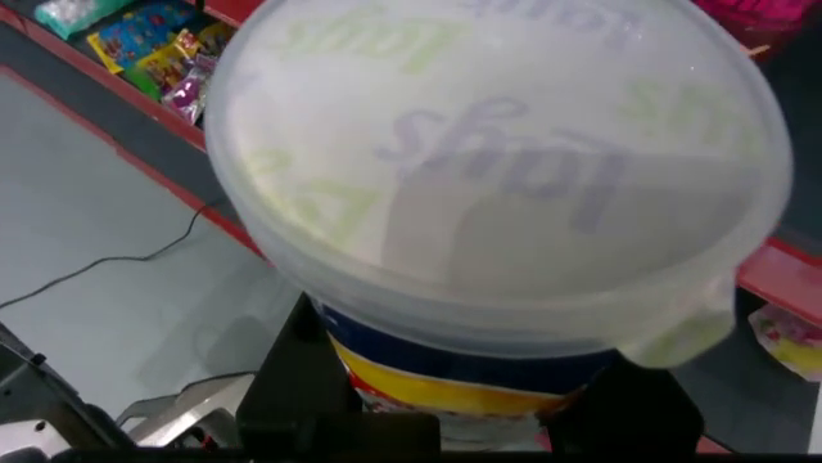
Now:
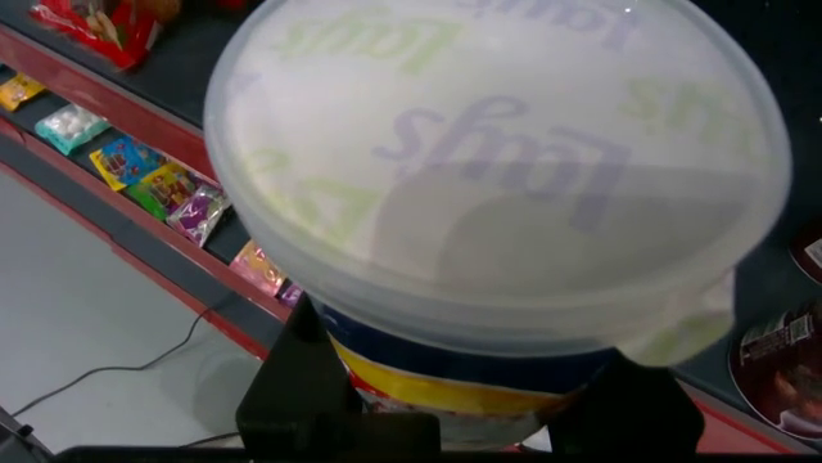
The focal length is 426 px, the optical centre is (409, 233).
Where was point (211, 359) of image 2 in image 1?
[208, 252]
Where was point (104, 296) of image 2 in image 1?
[109, 194]
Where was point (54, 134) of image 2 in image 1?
[53, 19]
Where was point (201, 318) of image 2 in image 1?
[198, 214]
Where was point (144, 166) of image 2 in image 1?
[139, 51]
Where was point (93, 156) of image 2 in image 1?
[90, 38]
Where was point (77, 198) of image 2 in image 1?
[81, 103]
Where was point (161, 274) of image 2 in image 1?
[161, 174]
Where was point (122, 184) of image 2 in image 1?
[119, 67]
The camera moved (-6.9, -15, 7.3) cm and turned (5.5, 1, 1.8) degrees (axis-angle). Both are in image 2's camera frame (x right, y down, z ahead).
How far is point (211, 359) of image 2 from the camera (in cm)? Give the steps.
Match in image 1: (208, 252)
Lens distortion: small
Corrected for the turn = (208, 252) rotated by (-5.5, -1, -1.8) degrees = (198, 300)
Parallax in y = 300 − 359 = -59 px
Pixels from centre = 300 − 233 = 67 px
Depth = (focal length × move down − pixels from centre × move ahead) ÷ parallax = (426 × (-15) − 67 × 7.3) ÷ (-59) = (-6390 − 489.1) ÷ (-59) = -6879.1 ÷ (-59) = 116.6 cm
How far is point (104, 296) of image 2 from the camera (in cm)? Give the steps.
Match in image 1: (109, 194)
Lens distortion: small
Corrected for the turn = (109, 194) rotated by (-5.5, -1, -1.8) degrees = (98, 244)
Parallax in y = 244 − 296 = -52 px
Pixels from centre = 244 − 233 = 11 px
Depth = (focal length × move down − pixels from centre × move ahead) ÷ parallax = (426 × (-15) − 11 × 7.3) ÷ (-52) = (-6390 − 80.3) ÷ (-52) = -6470.3 ÷ (-52) = 124.4 cm
